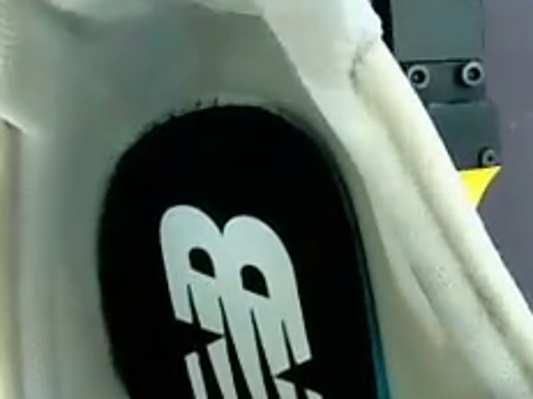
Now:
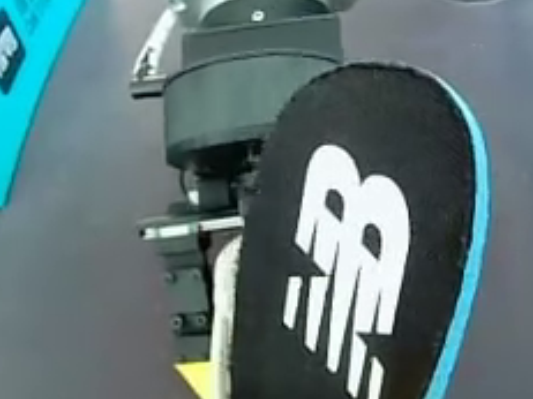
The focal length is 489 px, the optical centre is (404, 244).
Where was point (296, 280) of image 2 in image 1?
moved
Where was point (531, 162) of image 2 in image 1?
out of view
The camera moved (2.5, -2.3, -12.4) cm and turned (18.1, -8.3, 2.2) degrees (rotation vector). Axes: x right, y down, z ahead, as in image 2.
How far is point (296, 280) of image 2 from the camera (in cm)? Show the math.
Match in image 1: it moved, so can't triangulate
Depth ≈ 14.0 cm
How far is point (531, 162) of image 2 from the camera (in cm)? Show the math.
Match in image 1: out of view, so can't triangulate
Depth ≈ 34.3 cm
